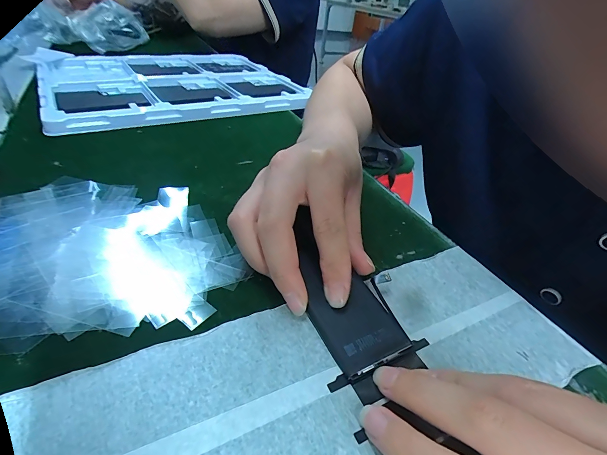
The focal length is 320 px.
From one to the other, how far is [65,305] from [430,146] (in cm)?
26.5

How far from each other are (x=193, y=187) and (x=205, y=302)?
0.116m

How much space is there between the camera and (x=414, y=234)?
23.2cm

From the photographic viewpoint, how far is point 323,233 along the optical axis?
16.9cm

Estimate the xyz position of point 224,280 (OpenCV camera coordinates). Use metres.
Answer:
(-0.045, 0.030, 0.181)

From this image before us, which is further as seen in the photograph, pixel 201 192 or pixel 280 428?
pixel 201 192

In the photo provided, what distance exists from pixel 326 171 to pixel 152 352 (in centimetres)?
12.2

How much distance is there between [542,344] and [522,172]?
111 millimetres

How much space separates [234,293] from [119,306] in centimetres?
5.6

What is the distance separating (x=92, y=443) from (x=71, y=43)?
0.703 metres

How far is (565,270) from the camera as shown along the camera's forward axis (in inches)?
7.79

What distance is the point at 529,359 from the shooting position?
158 millimetres

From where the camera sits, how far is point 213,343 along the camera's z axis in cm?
15.0

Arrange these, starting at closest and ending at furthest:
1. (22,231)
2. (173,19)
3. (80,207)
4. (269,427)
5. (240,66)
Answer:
(269,427) < (22,231) < (80,207) < (240,66) < (173,19)

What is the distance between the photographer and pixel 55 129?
0.291m

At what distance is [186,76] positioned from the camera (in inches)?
18.13

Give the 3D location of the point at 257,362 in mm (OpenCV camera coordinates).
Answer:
(-21, 62, 145)

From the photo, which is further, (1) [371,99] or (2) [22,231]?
(1) [371,99]

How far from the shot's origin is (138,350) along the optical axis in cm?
14.3

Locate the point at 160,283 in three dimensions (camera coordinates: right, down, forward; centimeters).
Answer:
(-7.8, 3.1, 17.3)

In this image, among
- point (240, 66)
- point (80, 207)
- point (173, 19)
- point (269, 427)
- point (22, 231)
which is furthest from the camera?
point (173, 19)

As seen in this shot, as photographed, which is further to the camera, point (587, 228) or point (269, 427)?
point (587, 228)

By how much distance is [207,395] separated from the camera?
0.131m
